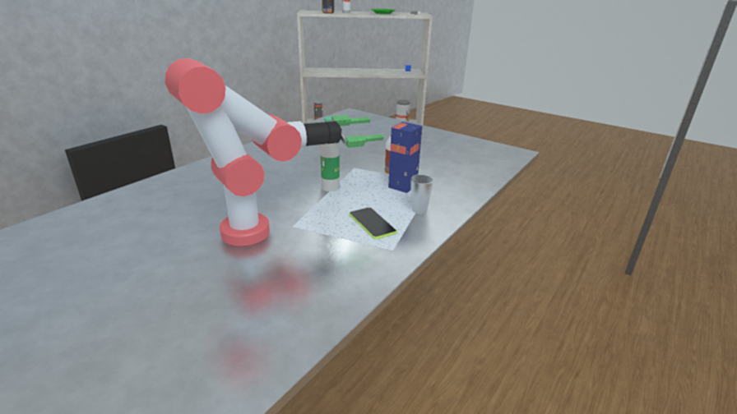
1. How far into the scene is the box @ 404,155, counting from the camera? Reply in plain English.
Roughly 1.34 metres from the viewpoint.
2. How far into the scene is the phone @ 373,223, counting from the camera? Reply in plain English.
Roughly 1.21 metres from the viewpoint.
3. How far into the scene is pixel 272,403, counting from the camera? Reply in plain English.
Roughly 0.72 metres from the viewpoint.
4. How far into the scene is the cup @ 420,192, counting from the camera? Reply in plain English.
Roughly 1.24 metres from the viewpoint.
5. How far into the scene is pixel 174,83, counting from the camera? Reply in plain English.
Roughly 0.89 metres from the viewpoint.
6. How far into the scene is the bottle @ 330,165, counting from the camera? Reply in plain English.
Roughly 1.35 metres from the viewpoint.
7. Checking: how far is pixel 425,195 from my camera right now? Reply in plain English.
About 1.25 metres from the camera.
